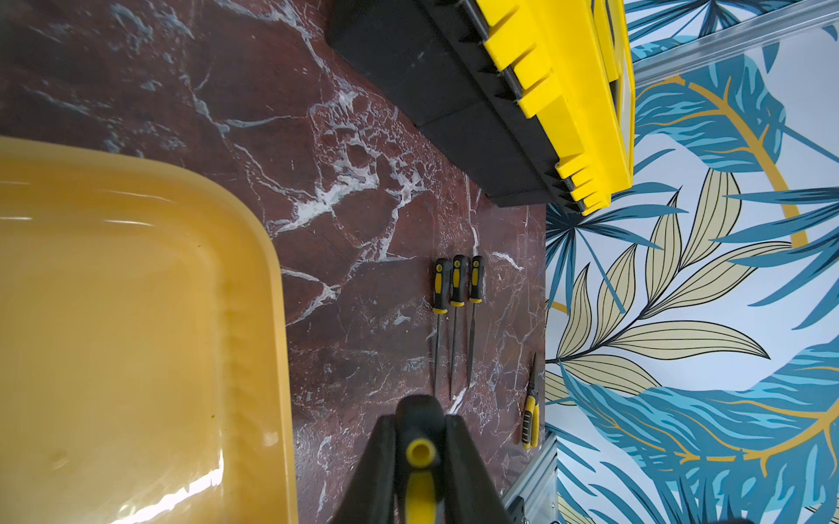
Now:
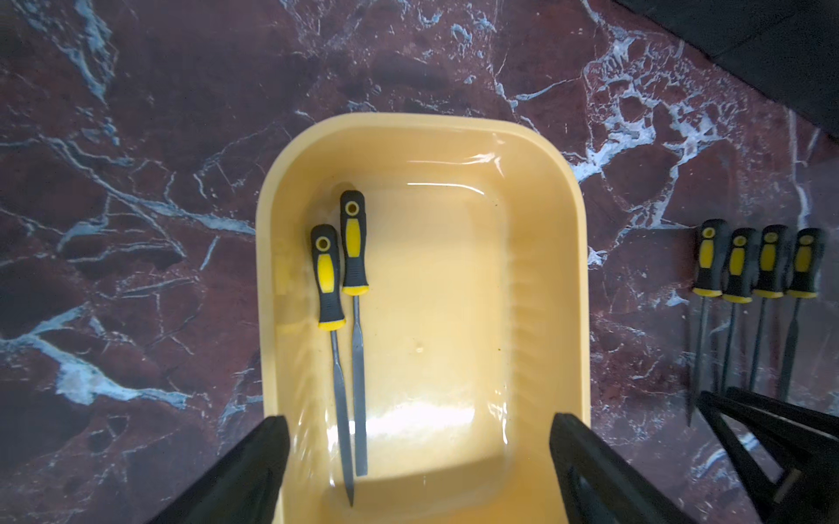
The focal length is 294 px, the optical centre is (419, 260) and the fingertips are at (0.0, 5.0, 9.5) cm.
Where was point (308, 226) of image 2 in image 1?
out of view
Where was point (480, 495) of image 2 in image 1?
out of view
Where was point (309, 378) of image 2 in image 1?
out of view
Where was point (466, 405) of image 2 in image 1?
[157, 504]
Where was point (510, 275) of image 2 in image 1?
[223, 327]
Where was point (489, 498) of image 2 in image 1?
out of view
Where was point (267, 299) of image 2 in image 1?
out of view
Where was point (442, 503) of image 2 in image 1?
out of view
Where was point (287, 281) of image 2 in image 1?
out of view
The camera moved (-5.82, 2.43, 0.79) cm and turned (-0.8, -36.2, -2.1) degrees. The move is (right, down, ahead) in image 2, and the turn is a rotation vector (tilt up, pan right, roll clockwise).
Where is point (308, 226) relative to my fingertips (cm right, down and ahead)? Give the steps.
In image 1: out of view, so can't triangulate
Depth by eye ≈ 18.0 cm
Right of the camera = (x − centre x) × depth ÷ focal length = (308 − 419) × 18.0 ÷ 294 = -6.8 cm
Down from the camera = (y − centre y) × depth ÷ focal length = (226 − 260) × 18.0 ÷ 294 = -2.1 cm
Offset = (right, down, depth) − fingertips = (-6.8, -2.1, 18.0) − (0.0, 5.0, 9.5) = (-6.8, -7.1, 8.5) cm
Between the fingers? no
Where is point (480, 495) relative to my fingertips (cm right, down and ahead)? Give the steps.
In image 1: out of view, so can't triangulate
Depth by eye ≈ 21.2 cm
Right of the camera ≈ 4.4 cm
Down from the camera ≈ 15.9 cm
Offset = (right, down, depth) − fingertips = (4.4, 15.9, 21.2) − (0.0, 5.0, 9.5) = (4.4, 10.9, 11.7) cm
Between the fingers? no
